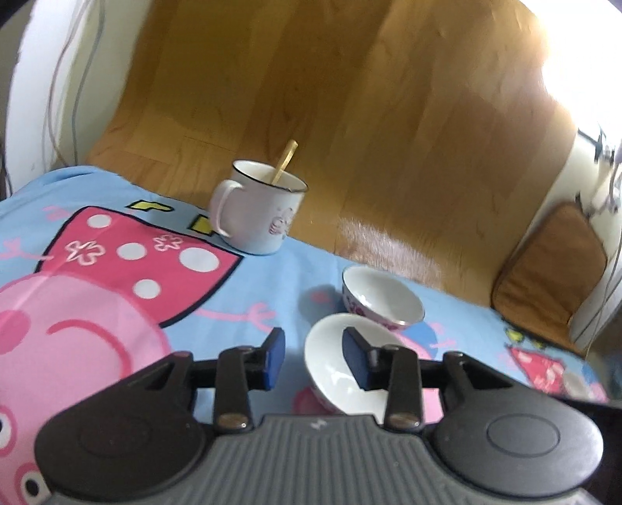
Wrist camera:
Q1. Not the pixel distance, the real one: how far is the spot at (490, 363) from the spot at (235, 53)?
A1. Around 54.8 cm.

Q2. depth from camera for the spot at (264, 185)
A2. Around 28.0 cm.

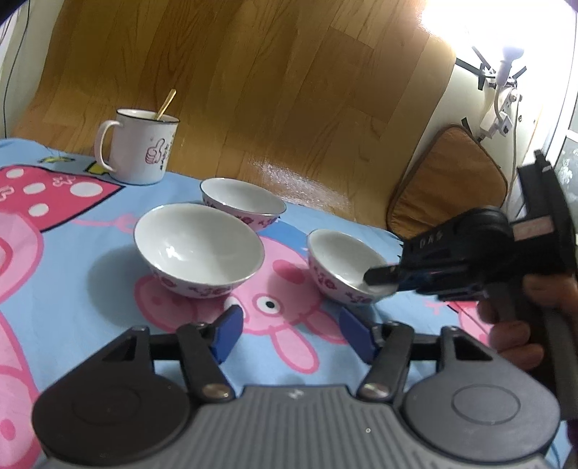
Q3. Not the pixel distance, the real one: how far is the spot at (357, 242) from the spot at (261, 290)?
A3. Around 11.4 cm.

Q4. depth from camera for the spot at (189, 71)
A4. Around 34.0 cm.

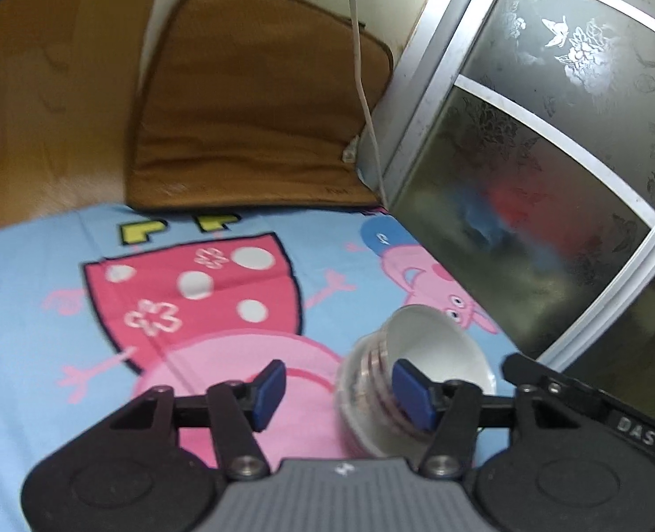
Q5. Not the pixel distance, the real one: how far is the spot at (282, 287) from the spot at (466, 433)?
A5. Around 24.7 cm.

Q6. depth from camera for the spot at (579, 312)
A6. Around 39.0 cm.

